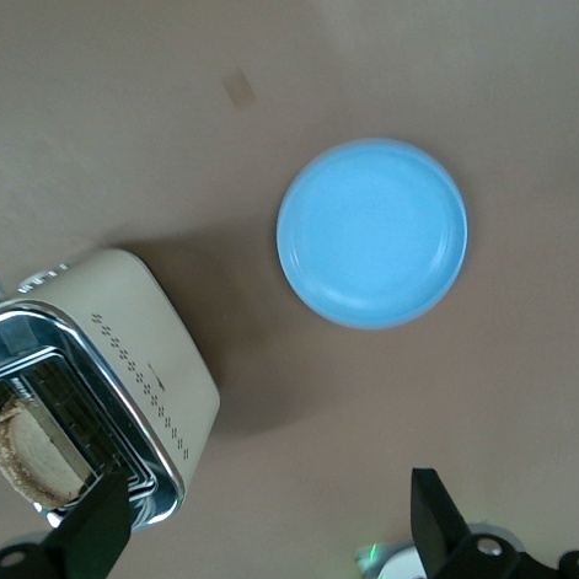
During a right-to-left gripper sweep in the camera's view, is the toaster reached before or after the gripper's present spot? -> after
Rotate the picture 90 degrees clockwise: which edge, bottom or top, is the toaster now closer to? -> top
